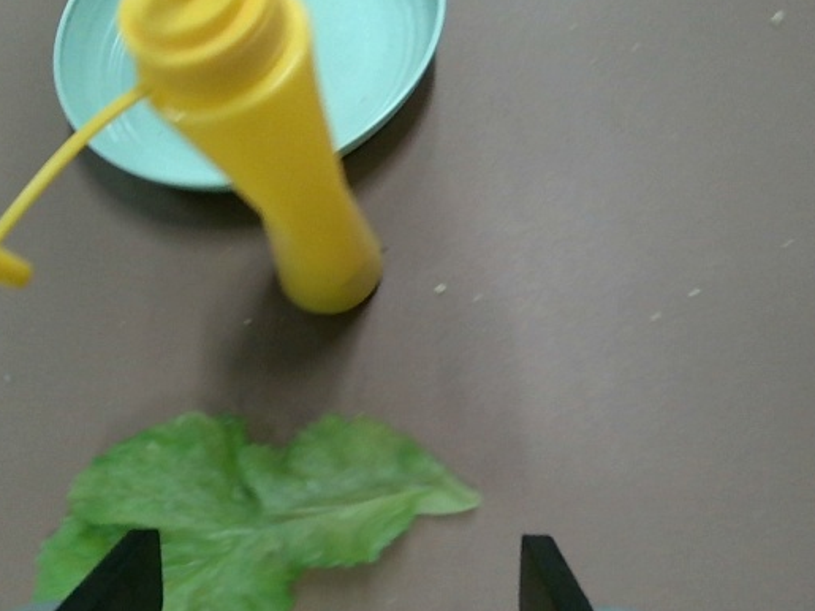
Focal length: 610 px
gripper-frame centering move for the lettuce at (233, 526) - 0.047 m to the left, 0.025 m down.
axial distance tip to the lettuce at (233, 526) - 0.066 m.
